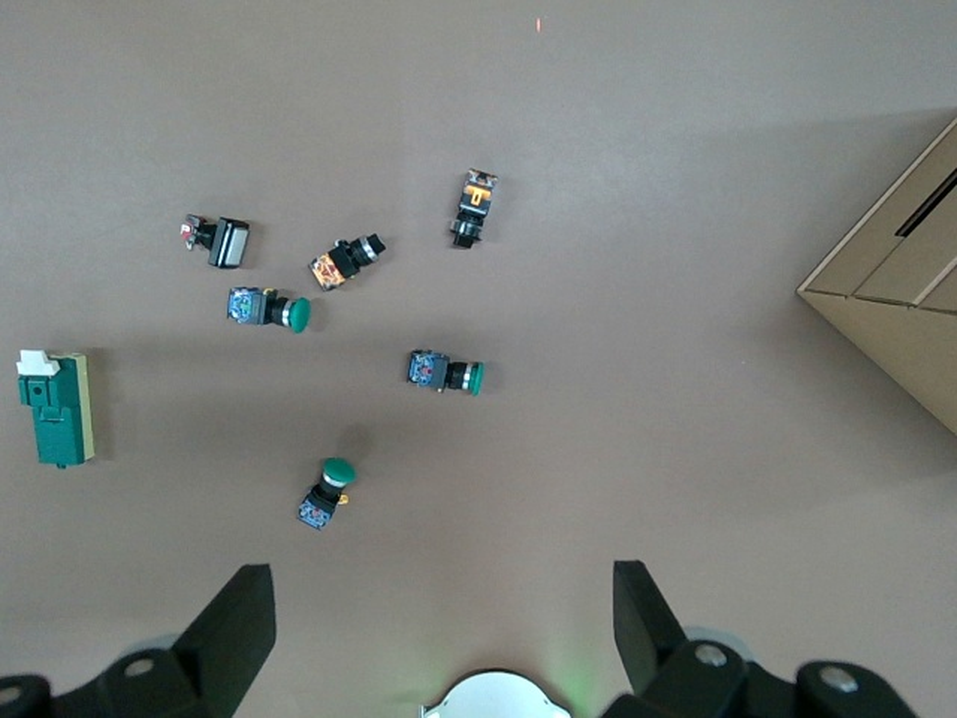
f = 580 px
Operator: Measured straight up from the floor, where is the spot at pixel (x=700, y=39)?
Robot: Its height is 0.0 centimeters.
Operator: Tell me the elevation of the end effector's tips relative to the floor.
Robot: The drop is 47.7 centimeters.
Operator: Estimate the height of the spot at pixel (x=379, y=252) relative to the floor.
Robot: It's 2.1 centimeters up.
